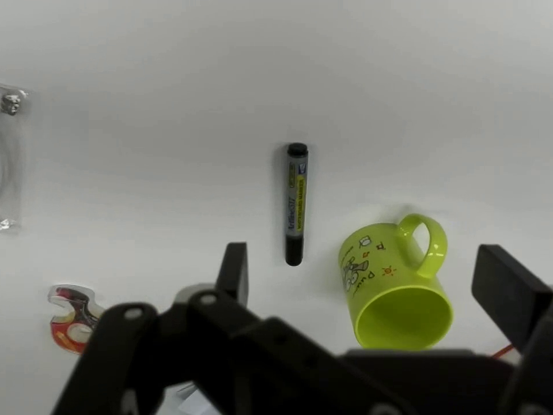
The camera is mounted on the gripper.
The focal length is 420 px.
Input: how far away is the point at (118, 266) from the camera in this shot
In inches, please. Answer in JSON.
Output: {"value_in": 17.4}
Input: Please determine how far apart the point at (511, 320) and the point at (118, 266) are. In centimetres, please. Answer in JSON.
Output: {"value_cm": 39.0}
